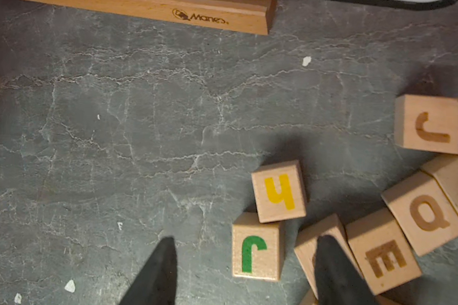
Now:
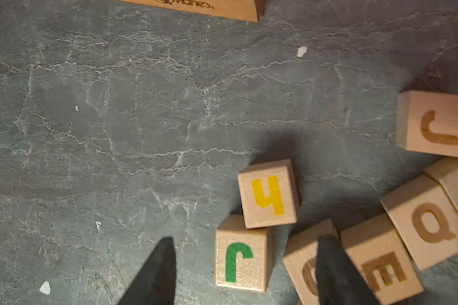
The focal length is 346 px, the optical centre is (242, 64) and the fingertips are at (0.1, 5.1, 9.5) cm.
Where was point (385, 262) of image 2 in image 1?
[387, 249]
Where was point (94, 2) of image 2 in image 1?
[113, 19]
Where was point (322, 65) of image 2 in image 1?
[325, 73]
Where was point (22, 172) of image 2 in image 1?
[47, 178]
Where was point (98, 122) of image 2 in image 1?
[118, 129]
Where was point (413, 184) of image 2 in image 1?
[410, 179]
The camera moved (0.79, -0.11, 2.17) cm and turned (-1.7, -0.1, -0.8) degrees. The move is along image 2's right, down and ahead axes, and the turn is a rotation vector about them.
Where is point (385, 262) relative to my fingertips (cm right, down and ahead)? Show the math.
In image 1: (387, 249)
Lens distortion: small
Without the rotation = (387, 249) rotated by (1.7, 0.1, 0.8) degrees = (383, 238)
Disparity in y = 238 − 262 = -24 px
Pixels from centre = 238 − 64 = 174 px
Depth = (focal length × move down − pixels from centre × move ahead) ÷ disparity = (346 × (-0.11) − 174 × 2.17) ÷ (-24) = (-38.06 − 377.58) ÷ (-24) = -415.64 ÷ (-24) = 17.3 cm
Right of the camera ≈ 7.2 cm
Down from the camera ≈ 9.3 cm
Offset = (right, down, depth) − fingertips = (7.2, 9.3, 17.3) − (0.1, 5.1, 9.5) = (7.1, 4.2, 7.8) cm
Between the fingers? no
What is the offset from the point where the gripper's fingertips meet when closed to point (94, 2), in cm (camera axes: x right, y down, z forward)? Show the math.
In image 1: (113, 19)
Lens distortion: small
Without the rotation = (113, 19) rotated by (1.7, 0.1, 0.8) degrees = (114, 7)
Disparity in x = 114 − 94 = 20 px
Pixels from centre = 114 − 242 = -128 px
Depth = (focal length × move right − pixels from centre × move ahead) ÷ disparity = (346 × 0.79 − (-128) × 2.17) ÷ 20 = (273.34 − (-277.76)) ÷ 20 = 551.1 ÷ 20 = 27.6 cm
Right of the camera ≈ -11.9 cm
Down from the camera ≈ -4.6 cm
Offset = (right, down, depth) − fingertips = (-11.9, -4.6, 27.6) − (0.1, 5.1, 9.5) = (-12.0, -9.7, 18.1) cm
Between the fingers? no
